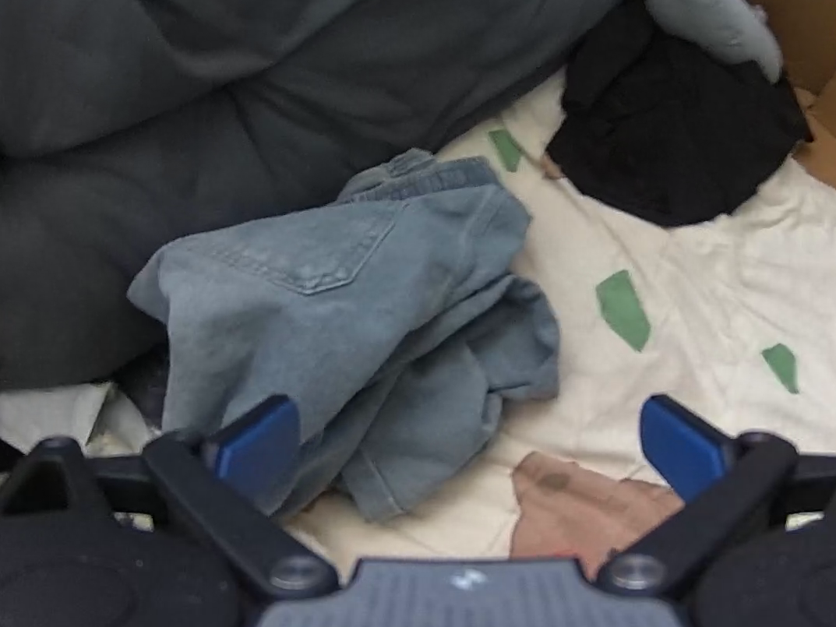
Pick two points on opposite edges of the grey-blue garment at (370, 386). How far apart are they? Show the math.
Real size ~ 22.7 cm
Edges: (304, 211), (416, 504)
Size in pixels = sqrt((416 - 304)**2 + (504 - 211)**2) = 314 px
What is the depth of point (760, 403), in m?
0.496
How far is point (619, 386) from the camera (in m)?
0.492
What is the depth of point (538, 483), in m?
0.447
